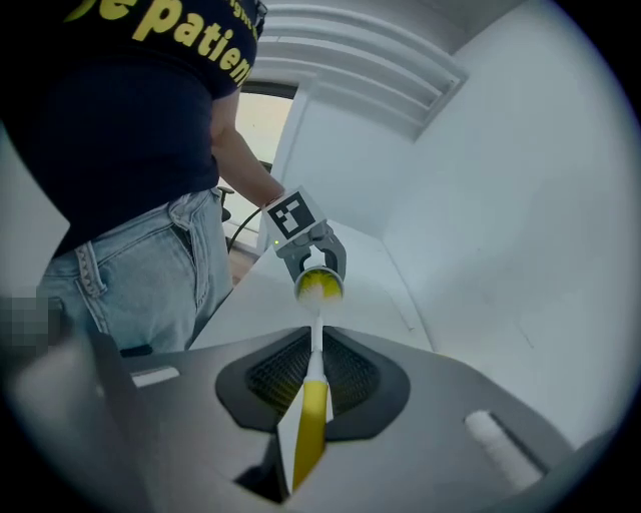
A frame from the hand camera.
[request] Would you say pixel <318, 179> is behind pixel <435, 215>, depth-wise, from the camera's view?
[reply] yep
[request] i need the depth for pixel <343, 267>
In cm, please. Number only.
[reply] 28.6
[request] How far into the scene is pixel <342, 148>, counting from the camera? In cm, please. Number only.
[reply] 109.2
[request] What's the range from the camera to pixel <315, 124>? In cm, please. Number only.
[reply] 102.2
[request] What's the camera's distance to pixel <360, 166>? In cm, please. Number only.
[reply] 113.2
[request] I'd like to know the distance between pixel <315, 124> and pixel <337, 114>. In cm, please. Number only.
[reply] 19.2
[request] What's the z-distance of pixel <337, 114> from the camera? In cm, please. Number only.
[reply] 96.3
